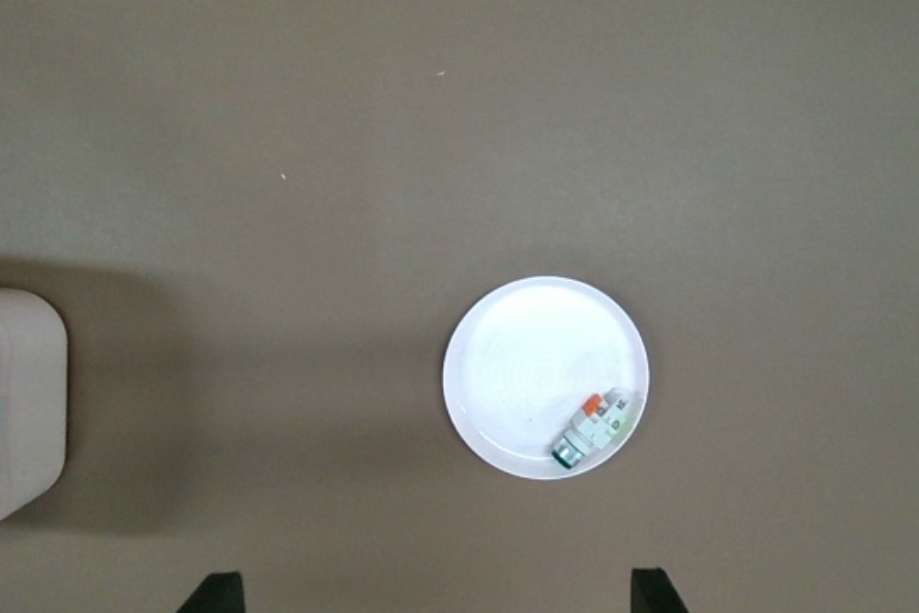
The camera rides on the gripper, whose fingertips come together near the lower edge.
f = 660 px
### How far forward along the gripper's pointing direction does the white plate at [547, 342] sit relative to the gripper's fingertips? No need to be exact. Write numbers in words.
forty-four centimetres

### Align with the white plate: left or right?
right

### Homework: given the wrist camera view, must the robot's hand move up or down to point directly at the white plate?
up

